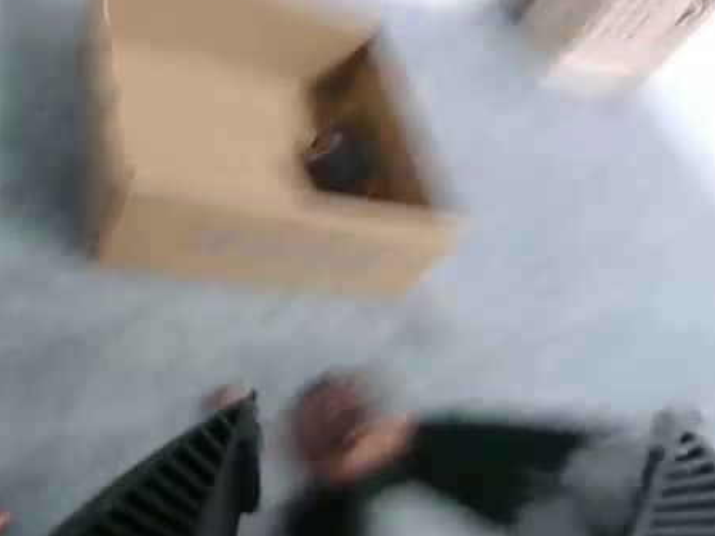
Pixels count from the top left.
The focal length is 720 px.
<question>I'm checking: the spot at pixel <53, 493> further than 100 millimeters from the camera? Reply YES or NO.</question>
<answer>YES</answer>
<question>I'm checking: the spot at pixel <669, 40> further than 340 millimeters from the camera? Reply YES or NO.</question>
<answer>YES</answer>
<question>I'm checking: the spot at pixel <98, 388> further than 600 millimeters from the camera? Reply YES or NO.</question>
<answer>NO</answer>
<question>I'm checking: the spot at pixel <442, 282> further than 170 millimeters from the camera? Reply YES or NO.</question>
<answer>YES</answer>
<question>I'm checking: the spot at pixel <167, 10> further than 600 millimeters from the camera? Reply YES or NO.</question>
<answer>NO</answer>
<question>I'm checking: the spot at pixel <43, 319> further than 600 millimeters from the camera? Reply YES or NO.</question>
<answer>NO</answer>
